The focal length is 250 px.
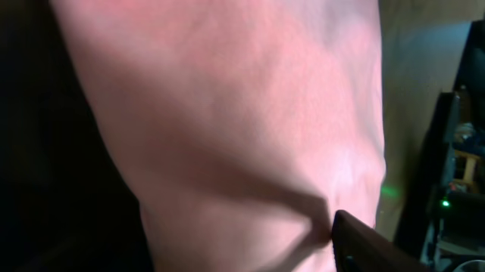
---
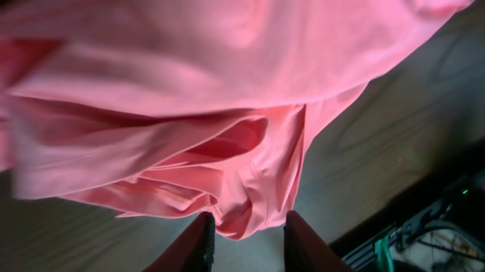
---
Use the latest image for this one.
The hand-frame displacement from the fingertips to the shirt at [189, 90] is 31 mm to the left, 33 mm up and 69 mm forward.
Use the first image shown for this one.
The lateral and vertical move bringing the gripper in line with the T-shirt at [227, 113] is 5 mm to the left and 39 mm up.
